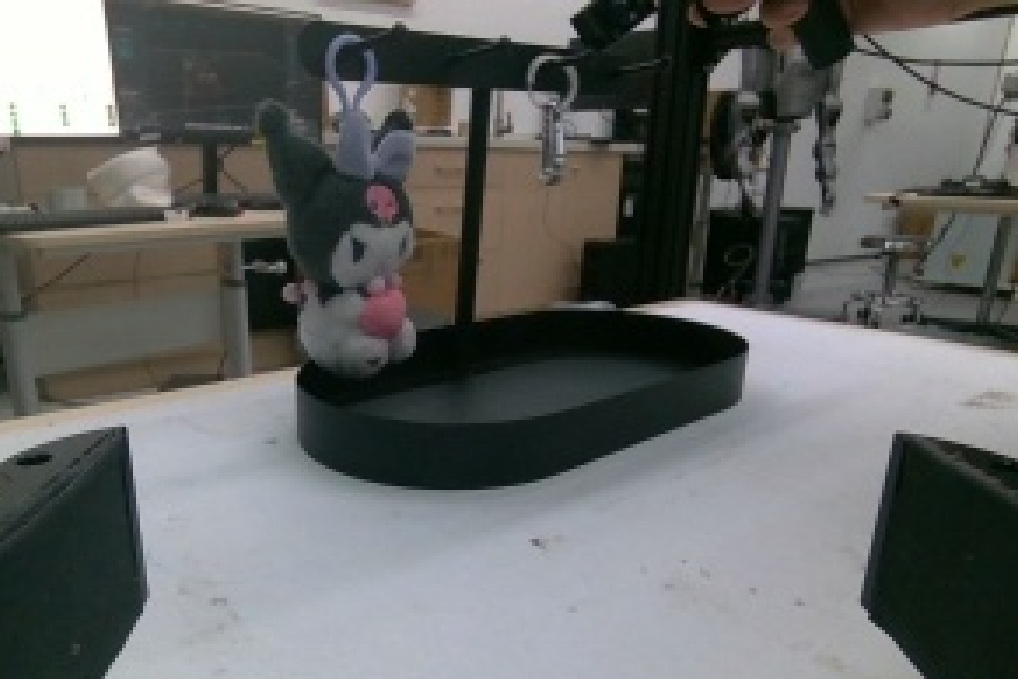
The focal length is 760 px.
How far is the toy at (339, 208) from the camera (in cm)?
36.8
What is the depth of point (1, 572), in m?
0.065
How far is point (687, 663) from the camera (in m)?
0.218
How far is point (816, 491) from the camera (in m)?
0.330
